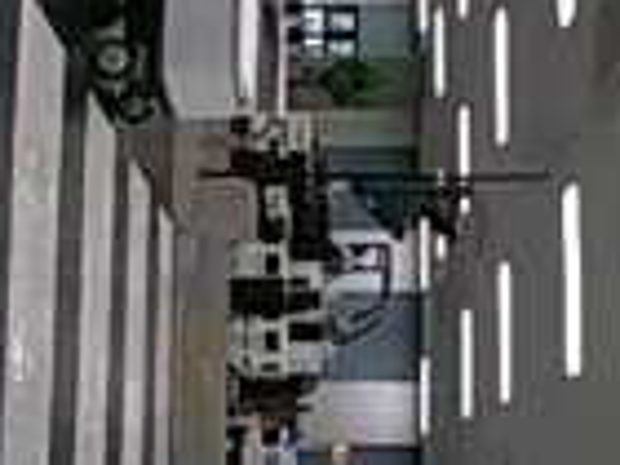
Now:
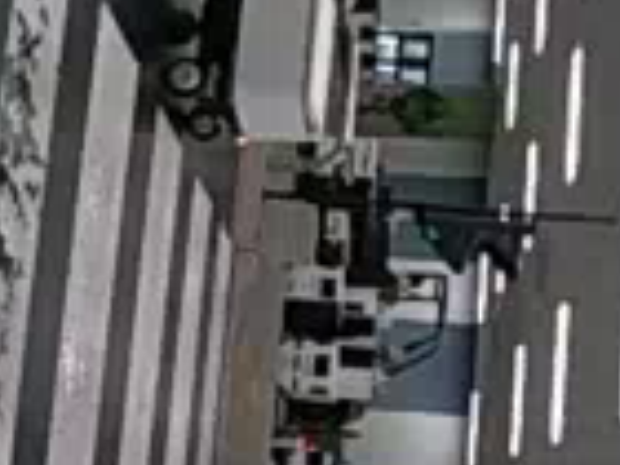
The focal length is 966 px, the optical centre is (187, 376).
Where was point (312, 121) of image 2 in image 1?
[243, 96]
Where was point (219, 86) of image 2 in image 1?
[147, 67]
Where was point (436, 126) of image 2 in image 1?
[365, 96]
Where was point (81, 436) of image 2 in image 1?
[35, 427]
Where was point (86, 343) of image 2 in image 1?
[33, 333]
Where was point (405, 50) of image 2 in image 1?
[331, 23]
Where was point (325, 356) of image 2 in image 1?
[274, 332]
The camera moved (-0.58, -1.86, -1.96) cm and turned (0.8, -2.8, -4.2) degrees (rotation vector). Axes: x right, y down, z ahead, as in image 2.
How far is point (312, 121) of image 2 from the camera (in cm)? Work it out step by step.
Match in image 1: (243, 96)
Lens distortion: small
Without the rotation = (243, 96) rotated by (-0.8, 2.8, 4.2) degrees = (310, 116)
Shift in y = 116 − 121 = -5 px, too small to triangulate
Estimated depth ≈ 441.0 cm
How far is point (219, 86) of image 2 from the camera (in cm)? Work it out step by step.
Match in image 1: (147, 67)
Lens distortion: small
Without the rotation = (147, 67) rotated by (-0.8, 2.8, 4.2) degrees = (216, 82)
Shift in y = 82 − 86 = -4 px, too small to triangulate
Estimated depth ≈ 442.1 cm
